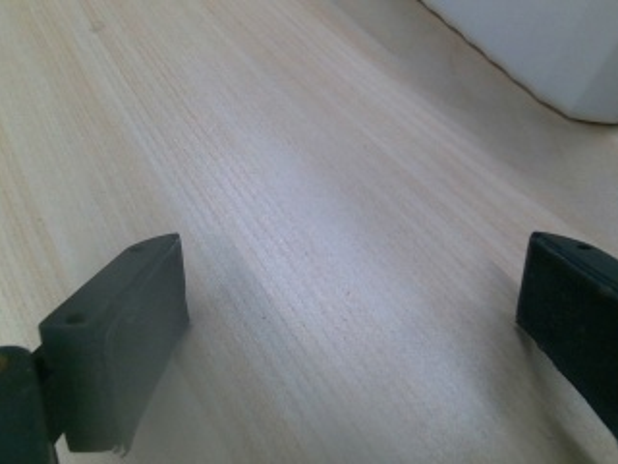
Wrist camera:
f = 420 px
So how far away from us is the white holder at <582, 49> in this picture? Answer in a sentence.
I'd say 0.113 m.
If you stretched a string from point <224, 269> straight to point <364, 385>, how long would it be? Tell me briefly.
Around 0.046 m, point to point.
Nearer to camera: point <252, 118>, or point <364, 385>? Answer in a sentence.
That's point <364, 385>.
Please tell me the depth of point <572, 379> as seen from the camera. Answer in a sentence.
Its depth is about 0.074 m.
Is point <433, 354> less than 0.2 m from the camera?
Yes.
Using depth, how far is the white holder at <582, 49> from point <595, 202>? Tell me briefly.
About 0.042 m apart.
